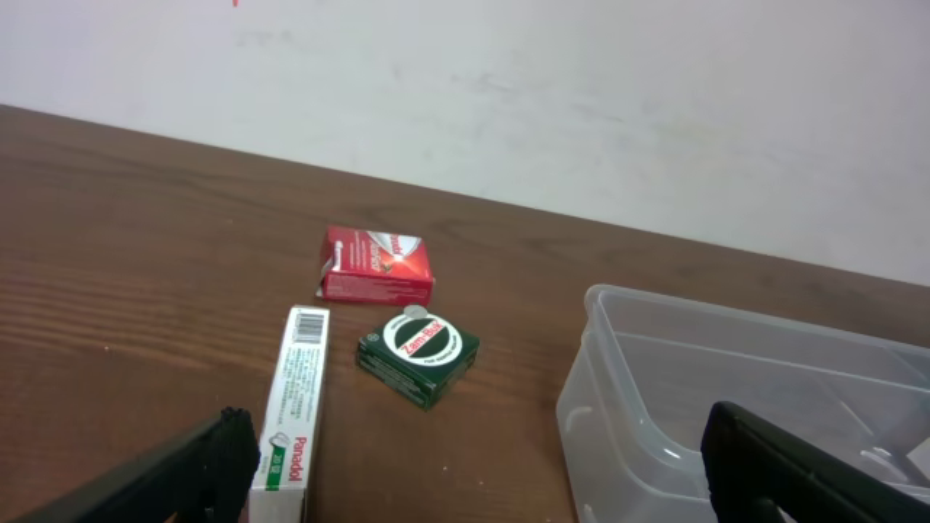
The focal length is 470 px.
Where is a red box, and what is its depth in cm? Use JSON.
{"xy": [375, 263], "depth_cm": 38.5}
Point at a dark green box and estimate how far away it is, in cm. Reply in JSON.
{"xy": [417, 353], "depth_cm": 31.9}
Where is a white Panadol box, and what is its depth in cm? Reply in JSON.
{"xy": [292, 413], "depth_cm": 22.6}
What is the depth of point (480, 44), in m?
0.526
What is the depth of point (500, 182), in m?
0.613
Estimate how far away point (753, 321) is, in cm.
30.8
